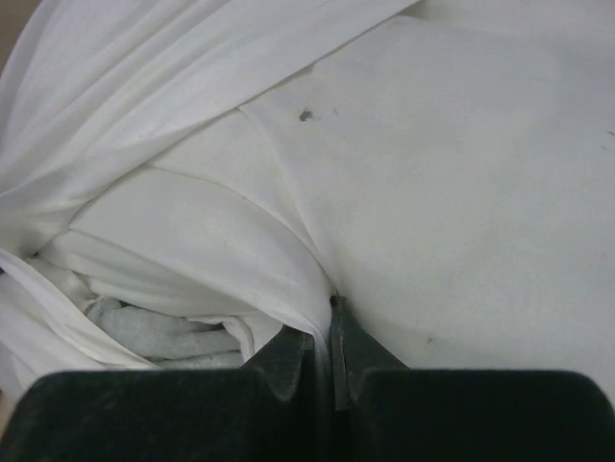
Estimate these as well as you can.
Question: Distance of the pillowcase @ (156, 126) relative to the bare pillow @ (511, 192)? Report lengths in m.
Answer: 0.136 m

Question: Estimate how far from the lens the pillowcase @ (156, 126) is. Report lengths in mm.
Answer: 166 mm

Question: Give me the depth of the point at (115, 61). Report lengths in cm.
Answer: 17.6 cm

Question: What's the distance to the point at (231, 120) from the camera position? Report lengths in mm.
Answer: 165 mm

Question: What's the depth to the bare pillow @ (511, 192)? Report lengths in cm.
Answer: 14.5 cm

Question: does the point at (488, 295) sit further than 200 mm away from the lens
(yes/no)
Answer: no

